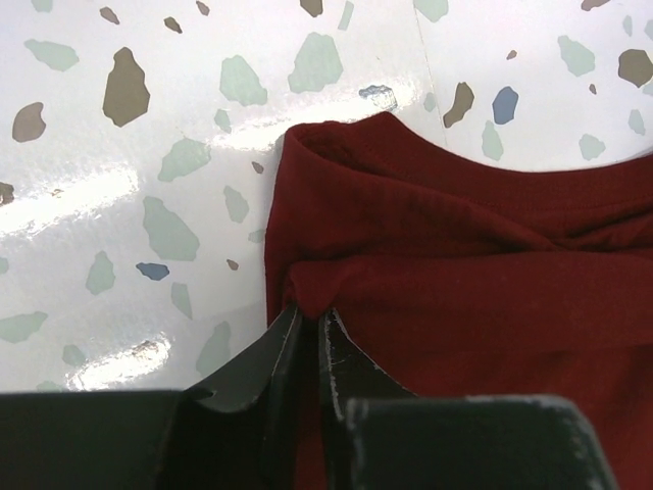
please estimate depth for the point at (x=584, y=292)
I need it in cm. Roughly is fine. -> 16cm
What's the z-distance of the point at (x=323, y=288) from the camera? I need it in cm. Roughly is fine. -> 15cm
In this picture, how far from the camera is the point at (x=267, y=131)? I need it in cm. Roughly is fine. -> 15cm
